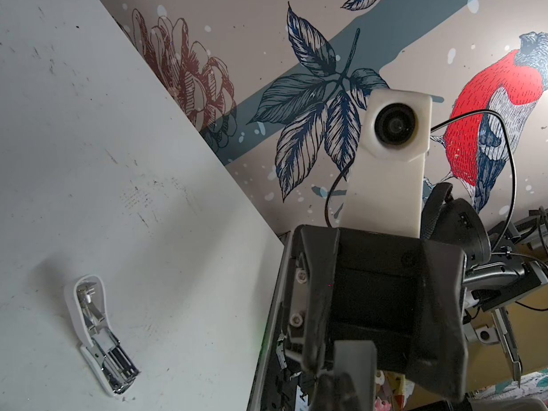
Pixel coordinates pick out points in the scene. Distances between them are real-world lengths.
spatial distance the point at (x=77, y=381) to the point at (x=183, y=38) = 543 mm
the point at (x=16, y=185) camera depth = 333 mm
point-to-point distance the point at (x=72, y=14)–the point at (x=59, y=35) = 58 mm
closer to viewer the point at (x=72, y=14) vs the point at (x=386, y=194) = the point at (x=386, y=194)
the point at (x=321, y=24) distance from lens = 540 mm
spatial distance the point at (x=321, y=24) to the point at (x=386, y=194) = 482 mm
